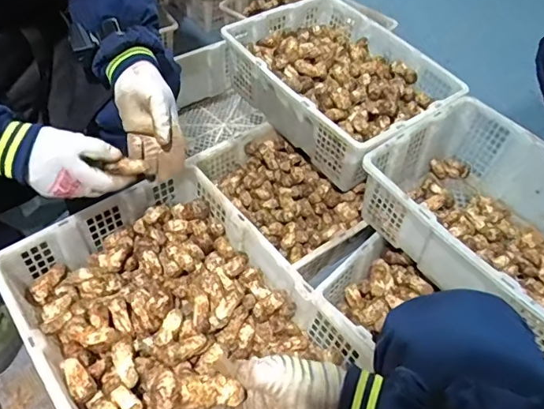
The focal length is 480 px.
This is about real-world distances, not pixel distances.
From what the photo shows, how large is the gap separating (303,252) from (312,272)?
0.07 metres

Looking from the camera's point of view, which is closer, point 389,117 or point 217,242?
point 217,242

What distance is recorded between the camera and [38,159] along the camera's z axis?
58.5 cm

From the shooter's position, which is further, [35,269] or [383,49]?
[383,49]

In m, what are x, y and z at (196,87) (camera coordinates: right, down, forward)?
(-0.231, -0.359, 1.466)

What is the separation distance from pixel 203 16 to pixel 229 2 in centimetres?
12.6

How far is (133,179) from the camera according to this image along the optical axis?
673mm

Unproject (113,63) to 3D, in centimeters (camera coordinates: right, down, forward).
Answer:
(-23.6, -21.0, 71.1)

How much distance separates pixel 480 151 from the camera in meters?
1.06

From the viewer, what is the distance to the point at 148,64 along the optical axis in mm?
700

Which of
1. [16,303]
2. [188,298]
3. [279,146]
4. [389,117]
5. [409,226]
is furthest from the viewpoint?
[279,146]

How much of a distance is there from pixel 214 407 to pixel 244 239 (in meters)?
0.36

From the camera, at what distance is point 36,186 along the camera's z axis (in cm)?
61.4

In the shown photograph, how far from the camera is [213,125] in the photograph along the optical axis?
4.532 ft

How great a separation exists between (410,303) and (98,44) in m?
0.57

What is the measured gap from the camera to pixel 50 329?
687 millimetres

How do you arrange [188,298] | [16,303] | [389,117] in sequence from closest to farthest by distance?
[16,303], [188,298], [389,117]

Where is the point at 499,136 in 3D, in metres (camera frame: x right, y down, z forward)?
(0.480, -0.144, 1.015)

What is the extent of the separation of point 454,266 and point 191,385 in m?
0.56

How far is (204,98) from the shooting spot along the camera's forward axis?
1502mm

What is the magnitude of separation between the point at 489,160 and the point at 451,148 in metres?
0.09

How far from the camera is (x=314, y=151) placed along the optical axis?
1.07 m
